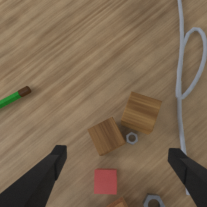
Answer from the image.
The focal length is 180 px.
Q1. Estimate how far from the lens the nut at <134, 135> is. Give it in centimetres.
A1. 20.7 cm

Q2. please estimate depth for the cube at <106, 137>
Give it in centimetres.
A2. 18.6 cm

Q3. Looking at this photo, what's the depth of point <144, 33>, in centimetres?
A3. 25.2 cm

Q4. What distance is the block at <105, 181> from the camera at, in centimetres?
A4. 18.1 cm

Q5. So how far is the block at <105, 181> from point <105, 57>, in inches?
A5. 6.3 in

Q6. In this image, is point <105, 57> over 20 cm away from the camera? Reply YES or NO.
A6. YES

